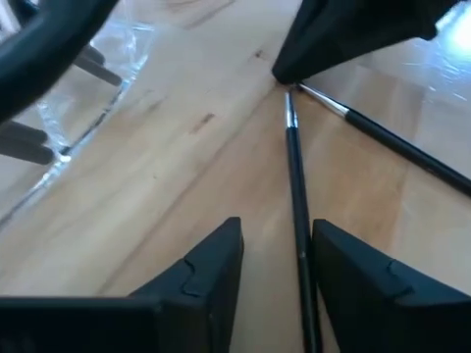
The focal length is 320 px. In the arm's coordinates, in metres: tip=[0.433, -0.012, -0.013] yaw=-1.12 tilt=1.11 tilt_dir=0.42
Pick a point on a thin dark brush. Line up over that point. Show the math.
Thin dark brush: pixel (295, 186)
Spot straight below the gripper: (276, 246)
Gap right in the picture: about 0.009 m
Gap up in the picture: about 0.027 m
Picture right, in the arm's axes = (cos(yaw), sin(yaw)) = (cos(-1.12), sin(-1.12)) = (0.436, -0.900)
Picture up, in the arm's axes = (-sin(yaw), cos(yaw)) = (0.900, 0.436)
Move = gap right * picture right + gap up * picture up = 0.009 * (0.436, -0.900) + 0.027 * (0.900, 0.436) = (0.028, 0.004) m
Target = tip + move = (0.433, -0.012) + (0.028, 0.004) = (0.461, -0.008) m
Length of the move = sqrt(0.028^2 + 0.004^2) = 0.028 m
Lined up to begin with (within 0.02 m)? 0.028 >= 0.02, so no
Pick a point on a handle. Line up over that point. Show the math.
Handle: pixel (424, 167)
Spot straight below the gripper: (276, 246)
Gap right in the picture: about 0.069 m
Gap up in the picture: about 0.041 m
Picture right, in the arm's axes = (cos(yaw), sin(yaw)) = (cos(-1.12), sin(-1.12)) = (0.436, -0.900)
Picture up, in the arm's axes = (-sin(yaw), cos(yaw)) = (0.900, 0.436)
Move = gap right * picture right + gap up * picture up = 0.069 * (0.436, -0.900) + 0.041 * (0.900, 0.436) = (0.067, -0.044) m
Target = tip + move = (0.433, -0.012) + (0.067, -0.044) = (0.500, -0.056) m
Length of the move = sqrt(0.067^2 + (-0.044)^2) = 0.080 m
Lined up to begin with (within 0.02 m)? 0.080 >= 0.02, so no
